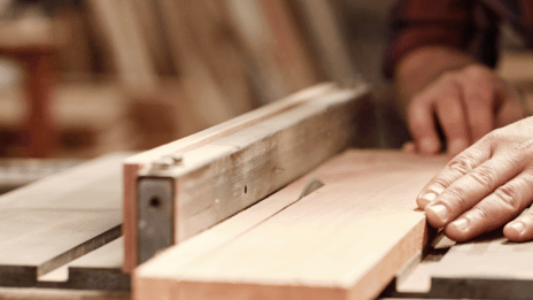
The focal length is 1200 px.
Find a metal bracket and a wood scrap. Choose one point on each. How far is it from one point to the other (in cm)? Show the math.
Metal bracket: at (154, 216), depth ≈ 97.6 cm
Wood scrap: at (301, 245), depth ≈ 96.5 cm
Difference in the image plane ≈ 12.3 cm
Depth difference = 97.6 - 96.5 = 1.1 cm
Total distance = √(difference in the image plane² + depth difference²) = √(12.3² + 1.1²) = 12.3 cm
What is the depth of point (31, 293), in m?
1.00
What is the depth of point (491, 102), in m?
1.40
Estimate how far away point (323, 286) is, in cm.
88.7
